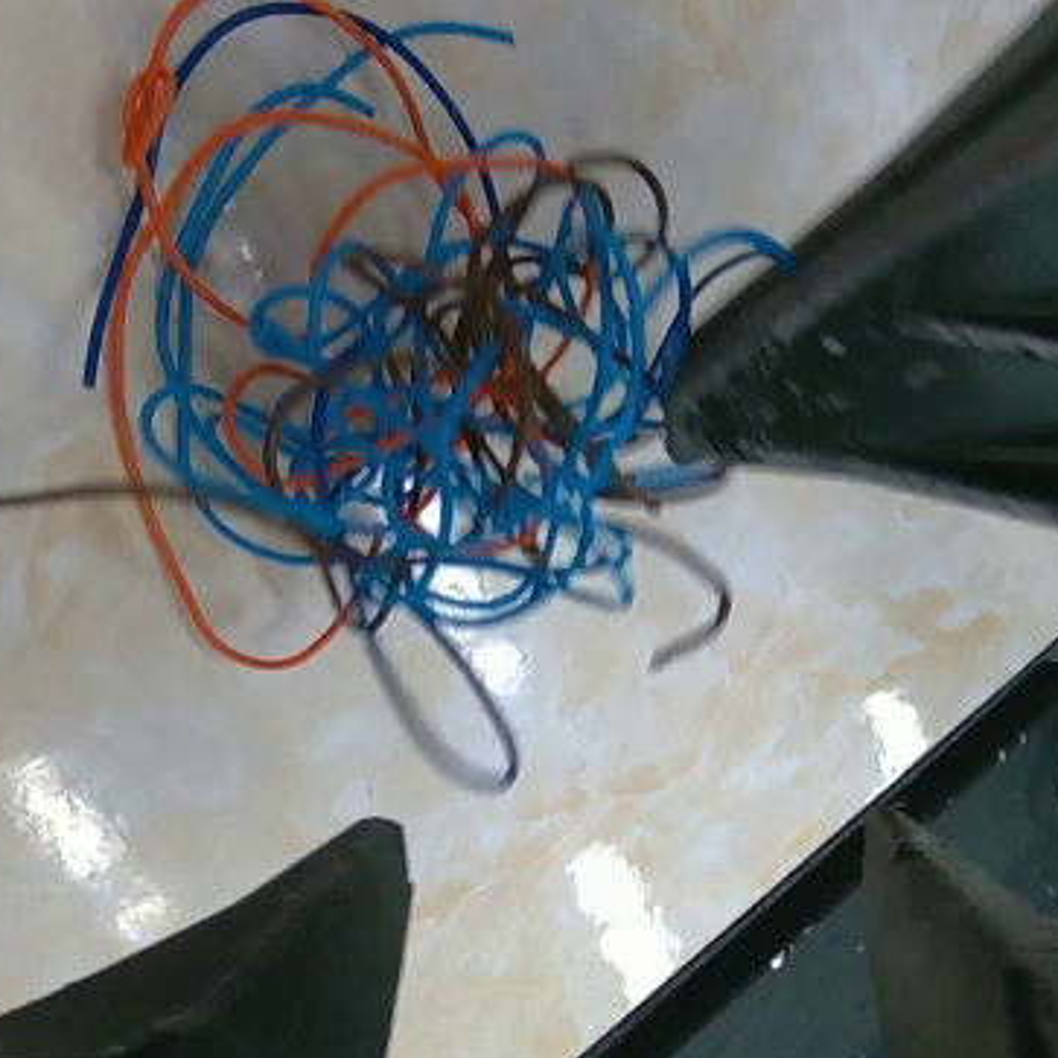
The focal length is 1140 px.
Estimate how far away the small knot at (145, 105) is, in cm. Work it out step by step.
Real span ≈ 1.6 cm
Opposite edges: (127, 163), (158, 69)
Span in the image = √((158 − 127)² + (163 − 69)²) = 99 px
Distance from the camera = focal length × real span / span in the image = 1140 × 1.6 / 99 = 18.4 cm
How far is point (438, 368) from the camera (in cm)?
21.0
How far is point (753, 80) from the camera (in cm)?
25.4
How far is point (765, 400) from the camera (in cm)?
15.2
